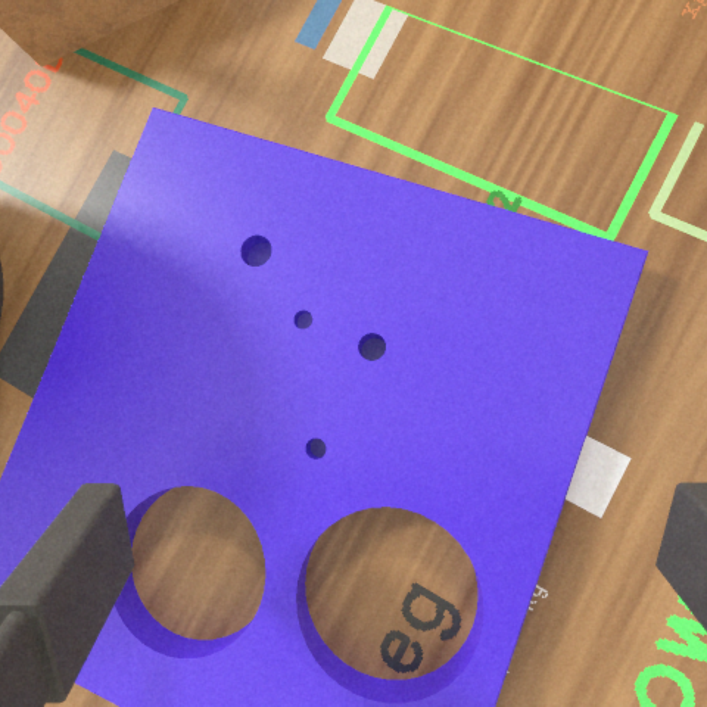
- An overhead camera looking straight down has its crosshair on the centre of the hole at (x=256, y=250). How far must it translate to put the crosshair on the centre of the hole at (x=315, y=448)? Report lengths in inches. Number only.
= 2
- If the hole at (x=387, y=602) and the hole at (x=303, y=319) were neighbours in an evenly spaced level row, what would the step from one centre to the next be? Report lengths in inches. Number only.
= 3
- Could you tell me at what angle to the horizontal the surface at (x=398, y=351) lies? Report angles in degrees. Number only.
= 0
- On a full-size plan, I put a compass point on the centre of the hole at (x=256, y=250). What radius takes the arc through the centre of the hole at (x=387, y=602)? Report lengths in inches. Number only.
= 4
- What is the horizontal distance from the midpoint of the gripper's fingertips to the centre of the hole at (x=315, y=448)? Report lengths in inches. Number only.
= 1
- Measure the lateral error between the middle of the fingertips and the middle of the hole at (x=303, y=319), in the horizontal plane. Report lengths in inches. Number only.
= 2
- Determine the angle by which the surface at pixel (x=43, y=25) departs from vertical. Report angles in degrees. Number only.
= 0
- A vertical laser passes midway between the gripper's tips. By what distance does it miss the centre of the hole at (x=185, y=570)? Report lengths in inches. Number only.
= 2
